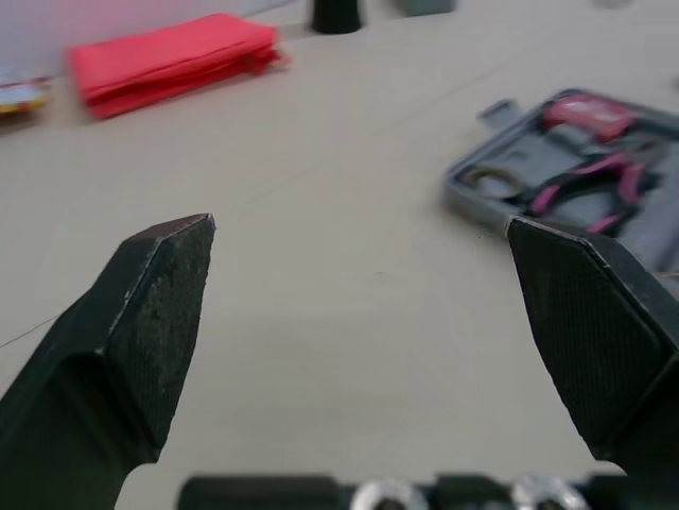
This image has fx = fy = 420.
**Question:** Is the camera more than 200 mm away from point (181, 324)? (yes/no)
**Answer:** no

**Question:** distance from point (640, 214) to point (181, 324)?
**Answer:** 302 mm

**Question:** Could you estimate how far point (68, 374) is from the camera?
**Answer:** 55 mm

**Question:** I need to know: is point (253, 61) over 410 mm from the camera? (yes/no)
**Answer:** yes

